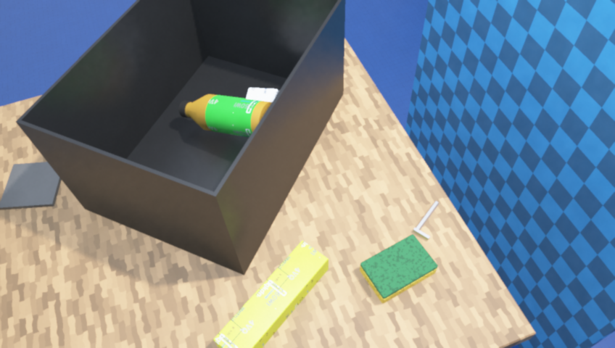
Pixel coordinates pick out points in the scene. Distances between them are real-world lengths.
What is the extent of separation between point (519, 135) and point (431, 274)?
43.3 centimetres

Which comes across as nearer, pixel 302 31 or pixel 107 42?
pixel 107 42

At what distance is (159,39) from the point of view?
2.830 ft

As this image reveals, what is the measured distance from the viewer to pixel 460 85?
1160 mm

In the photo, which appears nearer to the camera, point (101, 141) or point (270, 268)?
point (270, 268)

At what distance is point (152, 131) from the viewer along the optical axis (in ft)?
3.00

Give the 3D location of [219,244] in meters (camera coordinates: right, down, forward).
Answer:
(-0.121, 0.097, 0.689)

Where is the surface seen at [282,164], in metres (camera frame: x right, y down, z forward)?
(-0.037, -0.014, 0.751)

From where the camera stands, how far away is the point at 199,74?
3.267ft

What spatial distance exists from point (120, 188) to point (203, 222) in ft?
0.42

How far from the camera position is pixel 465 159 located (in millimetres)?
1255

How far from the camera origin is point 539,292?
112.0 cm

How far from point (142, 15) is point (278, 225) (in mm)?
401

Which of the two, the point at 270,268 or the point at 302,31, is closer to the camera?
the point at 270,268

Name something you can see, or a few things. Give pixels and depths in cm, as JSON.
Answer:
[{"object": "hex key", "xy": [424, 220], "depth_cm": 78.0}, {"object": "bottle", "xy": [225, 114], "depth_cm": 80.9}, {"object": "sponge", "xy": [398, 268], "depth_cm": 71.7}, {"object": "box", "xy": [274, 299], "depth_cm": 68.7}]

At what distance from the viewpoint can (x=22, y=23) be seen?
216.8cm

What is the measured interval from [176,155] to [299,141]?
0.23 metres

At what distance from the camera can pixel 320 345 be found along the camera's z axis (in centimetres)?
68.4
